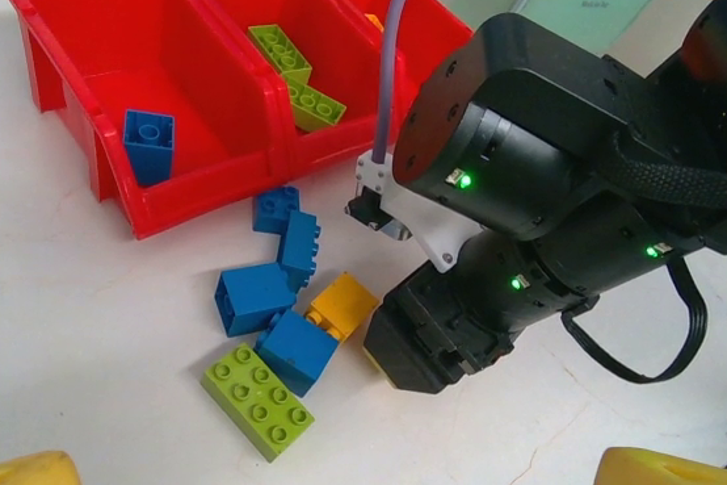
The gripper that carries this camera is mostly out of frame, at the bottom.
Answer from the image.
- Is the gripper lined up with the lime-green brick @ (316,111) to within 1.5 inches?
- Yes
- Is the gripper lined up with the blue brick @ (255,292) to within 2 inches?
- No
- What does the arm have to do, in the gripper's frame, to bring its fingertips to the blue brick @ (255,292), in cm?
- It's 4.7 centimeters left, 6.9 centimeters down and 21.3 centimeters forward in the gripper's frame.
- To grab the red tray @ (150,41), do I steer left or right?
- My answer: left.
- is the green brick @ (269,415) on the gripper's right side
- No
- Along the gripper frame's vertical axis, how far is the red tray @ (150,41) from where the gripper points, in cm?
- In the gripper's own frame, the vertical correction needed to align with the red tray @ (150,41) is 7.0 centimeters up.
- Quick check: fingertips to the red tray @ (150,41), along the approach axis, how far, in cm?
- It's 38.4 centimeters.
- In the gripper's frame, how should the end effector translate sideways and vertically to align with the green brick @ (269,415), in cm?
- You'd move 3.5 centimeters left and 11.9 centimeters down.
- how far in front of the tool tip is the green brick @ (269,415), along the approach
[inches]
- 6.3 inches forward.
